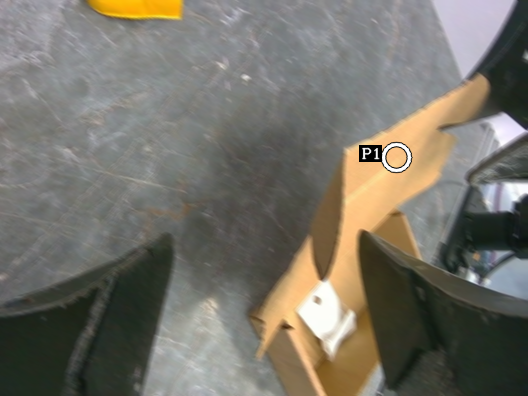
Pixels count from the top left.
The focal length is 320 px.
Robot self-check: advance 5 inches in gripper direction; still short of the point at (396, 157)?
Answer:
no
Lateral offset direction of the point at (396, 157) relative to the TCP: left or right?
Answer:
right
